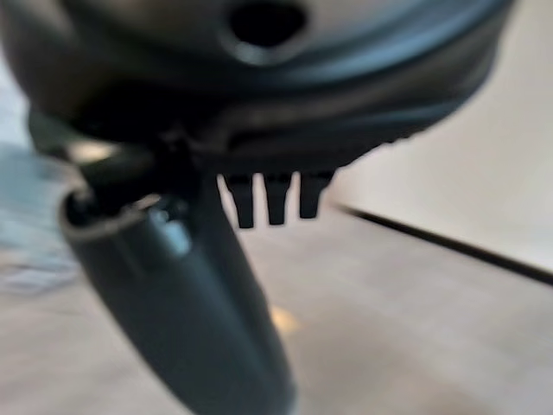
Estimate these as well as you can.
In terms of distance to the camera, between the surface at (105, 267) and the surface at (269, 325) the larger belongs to the surface at (269, 325).
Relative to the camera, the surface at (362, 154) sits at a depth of six centimetres.
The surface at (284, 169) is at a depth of six centimetres.
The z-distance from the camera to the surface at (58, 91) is four centimetres.
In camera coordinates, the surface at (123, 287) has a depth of six centimetres.
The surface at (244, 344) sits seven centimetres from the camera.
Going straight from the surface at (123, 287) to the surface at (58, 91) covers four centimetres.
